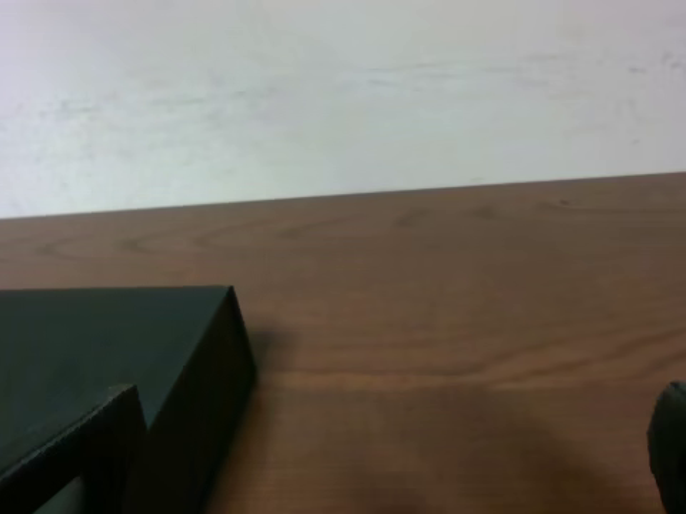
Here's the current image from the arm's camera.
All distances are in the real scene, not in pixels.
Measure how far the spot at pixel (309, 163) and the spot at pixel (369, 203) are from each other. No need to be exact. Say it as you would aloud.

ten centimetres

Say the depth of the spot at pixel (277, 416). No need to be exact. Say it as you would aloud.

thirty-one centimetres

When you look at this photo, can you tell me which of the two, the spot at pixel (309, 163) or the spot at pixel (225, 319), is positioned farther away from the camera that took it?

the spot at pixel (309, 163)

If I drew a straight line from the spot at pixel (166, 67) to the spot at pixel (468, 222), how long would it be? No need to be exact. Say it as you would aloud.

forty centimetres

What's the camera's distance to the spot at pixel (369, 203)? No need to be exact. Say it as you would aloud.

fifty-eight centimetres

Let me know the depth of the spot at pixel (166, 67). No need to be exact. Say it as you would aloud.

fifty-six centimetres

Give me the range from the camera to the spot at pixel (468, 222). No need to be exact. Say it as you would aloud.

fifty-one centimetres

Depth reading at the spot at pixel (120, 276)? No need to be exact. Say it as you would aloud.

fifty centimetres

